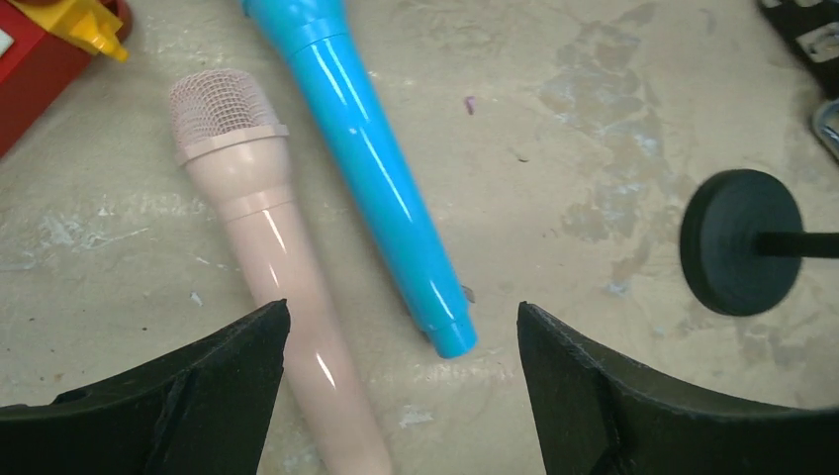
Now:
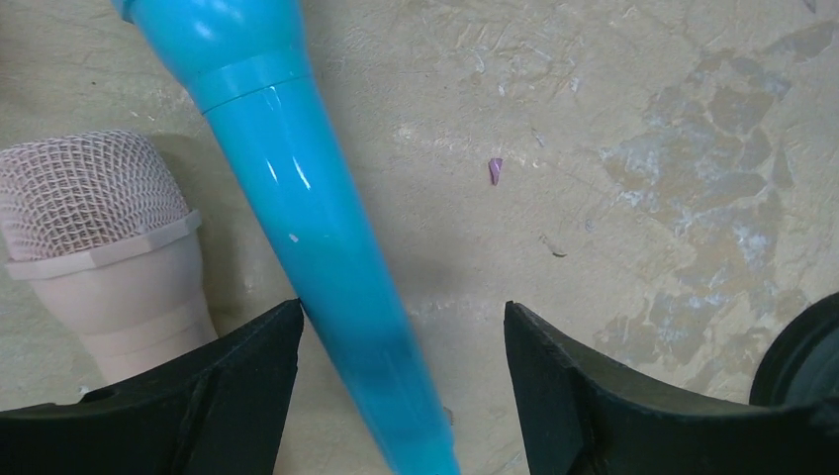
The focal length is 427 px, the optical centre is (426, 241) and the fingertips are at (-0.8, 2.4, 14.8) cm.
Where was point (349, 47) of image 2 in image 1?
[367, 31]
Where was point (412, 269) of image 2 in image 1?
[427, 177]
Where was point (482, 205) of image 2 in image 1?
[466, 128]
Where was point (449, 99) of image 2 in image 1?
[433, 60]
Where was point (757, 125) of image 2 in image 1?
[627, 66]
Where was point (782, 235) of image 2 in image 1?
[664, 137]
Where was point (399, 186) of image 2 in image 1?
[410, 119]
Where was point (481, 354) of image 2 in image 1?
[485, 240]
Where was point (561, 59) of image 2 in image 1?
[498, 32]
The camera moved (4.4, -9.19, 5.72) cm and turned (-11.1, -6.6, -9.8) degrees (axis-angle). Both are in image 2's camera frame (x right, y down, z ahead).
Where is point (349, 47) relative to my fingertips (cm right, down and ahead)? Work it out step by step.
Same point in image 1: (367, 31)
Lens distortion: small
Without the rotation = (367, 31) rotated by (11.1, 6.6, 9.8) degrees = (461, -86)
Shift in y = -86 − 47 = -133 px
Pixels from centre = -86 − 241 = -327 px
Depth = (focal length × move down − pixels from centre × move ahead) ÷ shift = (427 × (-9.19) − (-327) × 5.72) ÷ (-133) = (-3924.13 − (-1870.44)) ÷ (-133) = -2053.69 ÷ (-133) = 15.4 cm
Right of the camera = (x − centre x) × depth ÷ focal length = (349 − 426) × 15.4 ÷ 427 = -2.8 cm
Down from the camera = (y − centre y) × depth ÷ focal length = (47 − 241) × 15.4 ÷ 427 = -7.0 cm
Offset = (right, down, depth) − fingertips = (-2.8, -7.0, 15.4) − (-0.8, 2.4, 14.8) = (-2.0, -9.4, 0.6) cm
Would the fingertips close on that exact spot? no
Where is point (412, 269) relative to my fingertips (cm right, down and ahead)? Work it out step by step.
Same point in image 1: (427, 177)
Lens distortion: small
Without the rotation = (427, 177) rotated by (11.1, 6.6, 9.8) degrees = (497, 94)
Shift in y = 94 − 269 = -175 px
Pixels from centre = 94 − 241 = -147 px
Depth = (focal length × move down − pixels from centre × move ahead) ÷ shift = (427 × (-9.19) − (-147) × 5.72) ÷ (-175) = (-3924.13 − (-840.84)) ÷ (-175) = -3083.29 ÷ (-175) = 17.6 cm
Right of the camera = (x − centre x) × depth ÷ focal length = (412 − 426) × 17.6 ÷ 427 = -0.6 cm
Down from the camera = (y − centre y) × depth ÷ focal length = (269 − 241) × 17.6 ÷ 427 = 1.2 cm
Offset = (right, down, depth) − fingertips = (-0.6, 1.2, 17.6) − (-0.8, 2.4, 14.8) = (0.2, -1.2, 2.8) cm
Would the fingertips close on that exact spot? no
